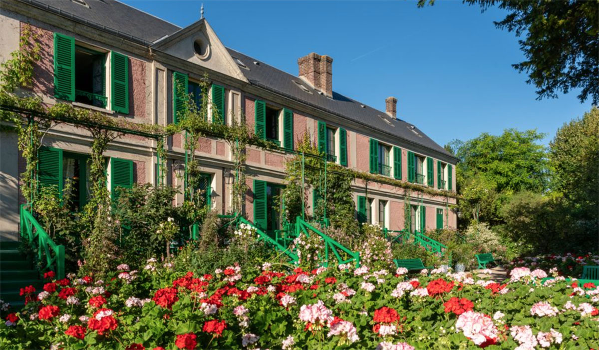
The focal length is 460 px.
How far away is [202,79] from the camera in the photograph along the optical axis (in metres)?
11.8

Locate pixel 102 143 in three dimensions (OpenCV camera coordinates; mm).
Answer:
(-3881, -628, 8977)

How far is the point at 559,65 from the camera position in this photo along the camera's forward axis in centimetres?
795

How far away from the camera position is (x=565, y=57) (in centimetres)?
809

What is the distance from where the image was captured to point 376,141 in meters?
18.7

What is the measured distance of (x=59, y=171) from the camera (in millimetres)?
8859

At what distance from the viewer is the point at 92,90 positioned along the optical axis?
10430 millimetres

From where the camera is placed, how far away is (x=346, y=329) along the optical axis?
9.59 feet

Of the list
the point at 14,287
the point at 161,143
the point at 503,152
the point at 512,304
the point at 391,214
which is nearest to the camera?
the point at 512,304

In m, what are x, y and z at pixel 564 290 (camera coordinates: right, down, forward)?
(2.82, 1.23, 4.86)

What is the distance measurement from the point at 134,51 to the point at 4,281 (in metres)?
5.81

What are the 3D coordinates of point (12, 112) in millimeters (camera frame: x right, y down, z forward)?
(-5245, -1148, 8336)

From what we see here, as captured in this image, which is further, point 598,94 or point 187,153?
point 187,153

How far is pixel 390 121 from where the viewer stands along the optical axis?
75.6ft

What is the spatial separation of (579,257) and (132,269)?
355 inches

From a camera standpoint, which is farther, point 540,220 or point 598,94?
point 540,220

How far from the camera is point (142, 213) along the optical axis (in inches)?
343

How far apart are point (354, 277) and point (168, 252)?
4246 mm

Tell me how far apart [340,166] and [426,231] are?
6.59 m

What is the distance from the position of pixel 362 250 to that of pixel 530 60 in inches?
224

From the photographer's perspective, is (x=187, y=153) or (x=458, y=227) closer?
(x=187, y=153)

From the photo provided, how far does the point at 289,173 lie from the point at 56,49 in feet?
23.5

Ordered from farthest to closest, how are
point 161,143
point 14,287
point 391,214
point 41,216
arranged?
point 391,214 → point 161,143 → point 41,216 → point 14,287
